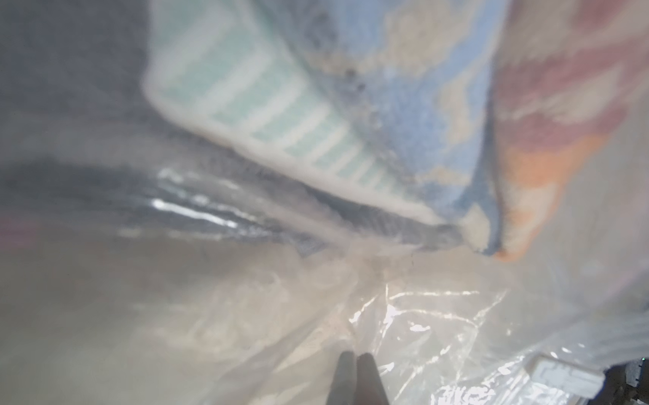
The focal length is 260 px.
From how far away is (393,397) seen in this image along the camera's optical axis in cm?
17.0

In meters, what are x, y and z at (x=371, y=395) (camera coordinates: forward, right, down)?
(0.069, 0.013, 0.051)

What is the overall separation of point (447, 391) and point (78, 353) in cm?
22.9

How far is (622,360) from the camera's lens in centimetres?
27.7

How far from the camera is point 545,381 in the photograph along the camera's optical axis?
23.2 centimetres

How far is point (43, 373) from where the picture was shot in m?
0.111

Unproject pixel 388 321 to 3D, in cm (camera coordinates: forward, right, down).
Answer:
(16.5, 4.4, 7.5)

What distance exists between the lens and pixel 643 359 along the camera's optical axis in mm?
277

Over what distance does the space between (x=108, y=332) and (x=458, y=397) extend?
23.7 cm

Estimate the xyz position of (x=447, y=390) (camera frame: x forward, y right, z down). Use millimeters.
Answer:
(190, 97, 139)

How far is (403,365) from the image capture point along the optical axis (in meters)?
0.170

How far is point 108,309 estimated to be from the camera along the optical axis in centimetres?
11.7

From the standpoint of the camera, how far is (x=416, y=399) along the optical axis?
0.587 ft

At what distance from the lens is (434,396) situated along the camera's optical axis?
0.186 m
